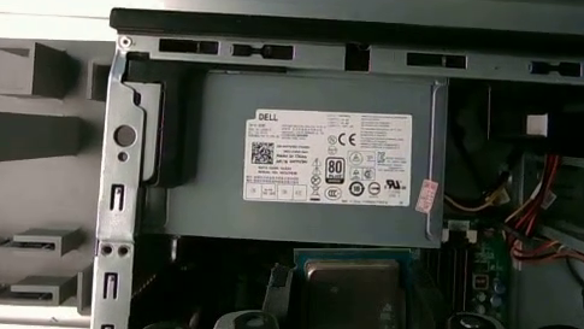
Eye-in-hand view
How long do you think the grey power-supply box is?
1: 7.2 centimetres
2: 11.4 centimetres
2
Measure the width of the grey power-supply box from the image.
1: 3.5 centimetres
2: 7.7 centimetres
2
The cpu or the grey power-supply box: which one is farther away from the camera?
1: the grey power-supply box
2: the cpu
1
